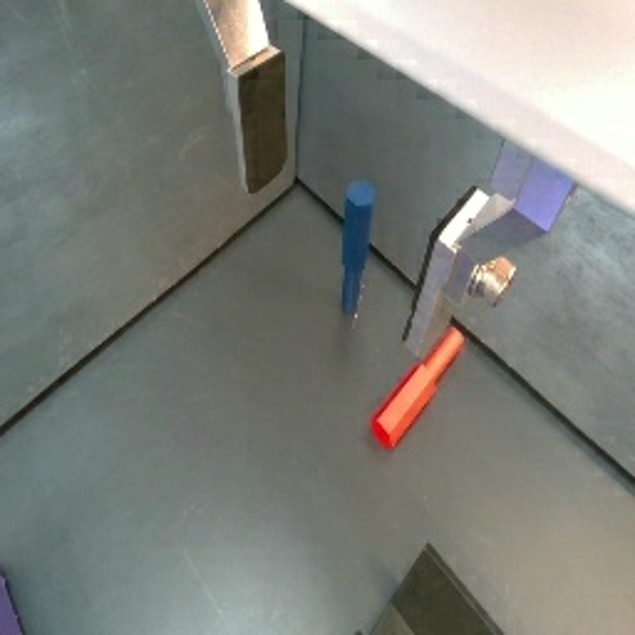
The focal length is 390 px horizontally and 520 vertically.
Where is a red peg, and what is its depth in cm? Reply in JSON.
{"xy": [417, 390], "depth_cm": 30.2}
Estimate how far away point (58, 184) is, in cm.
31.6
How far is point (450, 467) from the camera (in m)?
0.29
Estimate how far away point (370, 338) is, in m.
0.35
